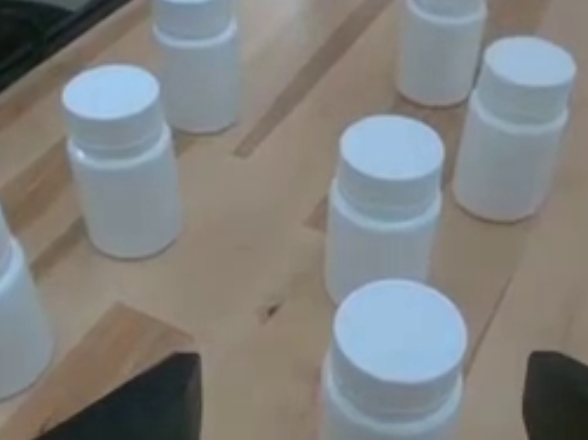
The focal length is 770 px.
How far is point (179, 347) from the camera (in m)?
0.285
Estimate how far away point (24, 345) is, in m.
0.261
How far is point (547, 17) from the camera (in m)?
0.463
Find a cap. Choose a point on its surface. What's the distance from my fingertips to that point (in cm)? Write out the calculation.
Where the fingertips would meet: pixel (364, 384), depth ≈ 10.9 cm
Cap: pixel (397, 352), depth ≈ 19.7 cm
Forward = object depth - fingertip depth = 19.7 - 10.9 = 8.8 cm
Right of the fingertips ≈ 1.7 cm
Down from the fingertips ≈ 0.7 cm
Distance = sqrt(forward^2 + right^2 + down^2) = sqrt(8.8^2 + 1.7^2 + 0.7^2) = 9.0 cm
